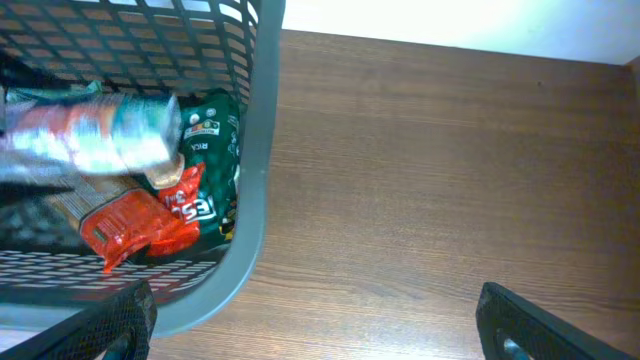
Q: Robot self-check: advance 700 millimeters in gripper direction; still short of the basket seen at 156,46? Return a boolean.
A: false
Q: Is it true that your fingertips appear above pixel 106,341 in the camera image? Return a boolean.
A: True.
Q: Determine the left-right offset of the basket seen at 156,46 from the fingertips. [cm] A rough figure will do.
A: From here, 19 centimeters left.
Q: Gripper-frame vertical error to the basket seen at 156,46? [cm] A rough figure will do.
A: The gripper should go 6 centimeters up.
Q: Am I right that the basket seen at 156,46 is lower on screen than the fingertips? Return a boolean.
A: False.
